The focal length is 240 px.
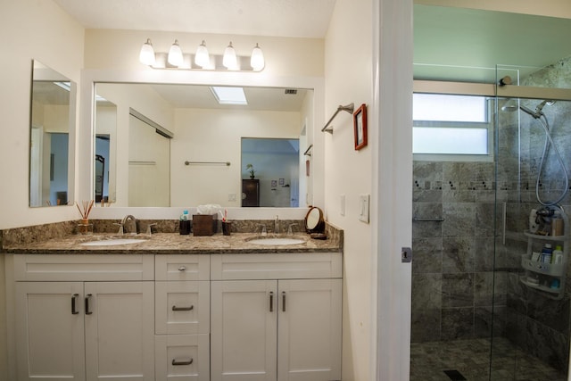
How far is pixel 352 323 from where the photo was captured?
1180 millimetres

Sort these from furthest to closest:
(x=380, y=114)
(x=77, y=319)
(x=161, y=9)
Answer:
(x=161, y=9)
(x=77, y=319)
(x=380, y=114)

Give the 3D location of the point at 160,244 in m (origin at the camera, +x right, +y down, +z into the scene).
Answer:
(-0.74, 0.32, 1.40)

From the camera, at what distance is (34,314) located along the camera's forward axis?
1.27 metres

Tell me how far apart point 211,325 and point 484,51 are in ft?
8.22

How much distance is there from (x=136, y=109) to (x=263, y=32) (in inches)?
45.5

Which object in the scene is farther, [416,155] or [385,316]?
[416,155]

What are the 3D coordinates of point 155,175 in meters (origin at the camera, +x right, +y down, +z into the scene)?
(-1.01, -0.12, 1.84)

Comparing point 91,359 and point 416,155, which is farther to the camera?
point 416,155

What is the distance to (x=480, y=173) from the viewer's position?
1.89 meters

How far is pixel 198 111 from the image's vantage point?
1873mm

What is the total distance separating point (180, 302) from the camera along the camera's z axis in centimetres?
130

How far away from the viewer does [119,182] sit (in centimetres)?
183

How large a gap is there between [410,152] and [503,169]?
1.49 metres

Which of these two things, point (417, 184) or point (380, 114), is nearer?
point (380, 114)

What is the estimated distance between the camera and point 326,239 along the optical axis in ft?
5.10

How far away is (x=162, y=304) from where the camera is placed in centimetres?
129

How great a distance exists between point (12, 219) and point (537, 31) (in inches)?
127

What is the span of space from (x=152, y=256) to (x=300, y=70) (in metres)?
1.66

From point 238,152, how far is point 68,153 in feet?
3.88

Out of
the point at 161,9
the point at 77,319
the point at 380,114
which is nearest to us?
the point at 380,114

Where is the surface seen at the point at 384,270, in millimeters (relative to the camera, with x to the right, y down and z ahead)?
(366, 296, 870)

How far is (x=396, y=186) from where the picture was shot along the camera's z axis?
2.83 feet
